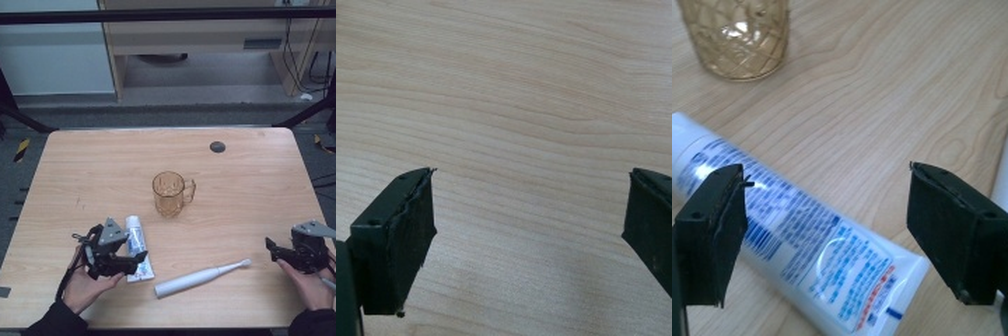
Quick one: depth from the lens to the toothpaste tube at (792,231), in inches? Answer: 5.4 in.
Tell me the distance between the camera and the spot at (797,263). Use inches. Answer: 5.2 in.
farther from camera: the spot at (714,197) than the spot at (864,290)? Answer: No.
